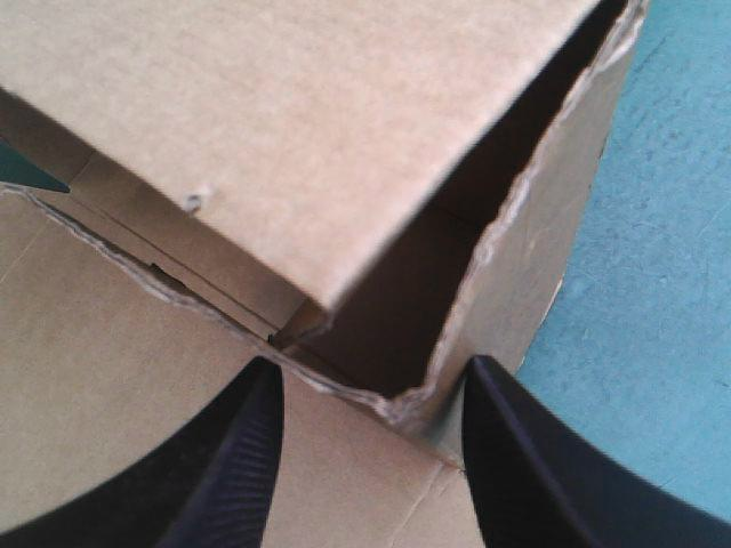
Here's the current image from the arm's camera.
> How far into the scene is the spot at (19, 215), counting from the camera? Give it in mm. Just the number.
357
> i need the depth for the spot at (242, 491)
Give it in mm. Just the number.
89
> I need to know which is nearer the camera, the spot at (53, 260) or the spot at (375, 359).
spot at (375, 359)
